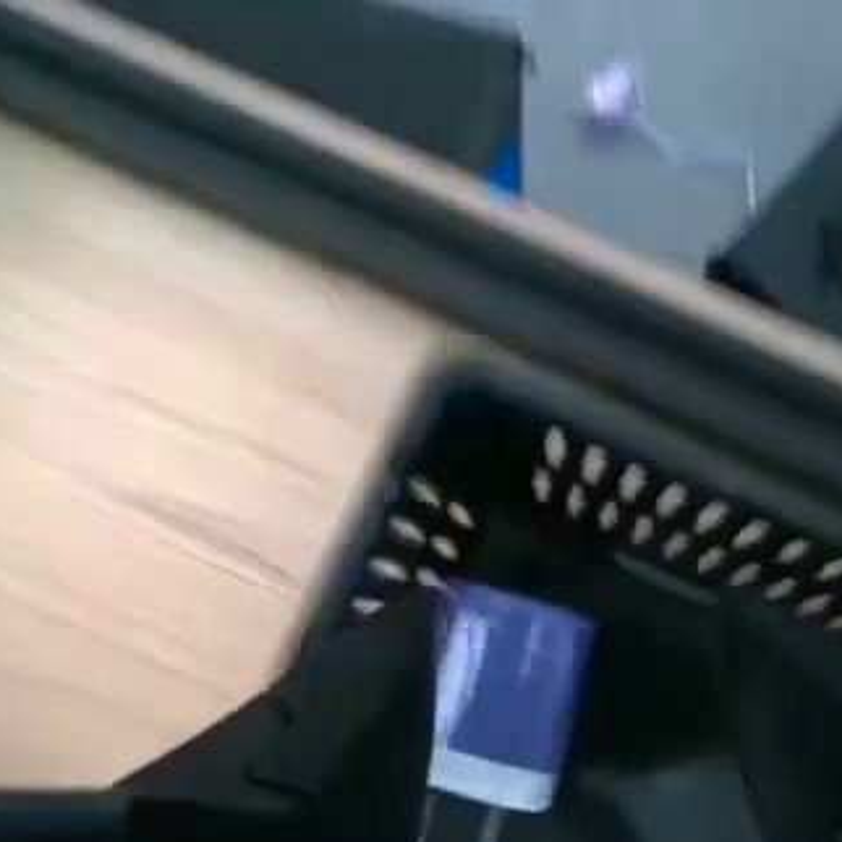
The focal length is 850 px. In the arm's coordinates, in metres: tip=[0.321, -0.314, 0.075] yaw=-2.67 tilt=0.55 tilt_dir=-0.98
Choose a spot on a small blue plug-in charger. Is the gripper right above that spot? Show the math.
Small blue plug-in charger: at (508, 694)
Going straight down, the gripper lands at: (571, 625)
Gap right in the picture ~ -0.010 m
Gap up in the picture ~ -0.011 m
Picture right, in the arm's axes = (cos(yaw), sin(yaw)) = (cos(-2.67), sin(-2.67)) = (-0.891, -0.454)
Picture up, in the arm's axes = (-sin(yaw), cos(yaw)) = (0.454, -0.891)
Move = gap right * picture right + gap up * picture up = -0.010 * (-0.891, -0.454) + (-0.011) * (0.454, -0.891) = (0.004, 0.014) m
Target = tip + move = (0.321, -0.314) + (0.004, 0.014) = (0.325, -0.300) m
Distance to move = sqrt(0.004**2 + 0.014**2) = 0.015 m
Lined up (within 0.02 m)? 0.015 < 0.02, so yes
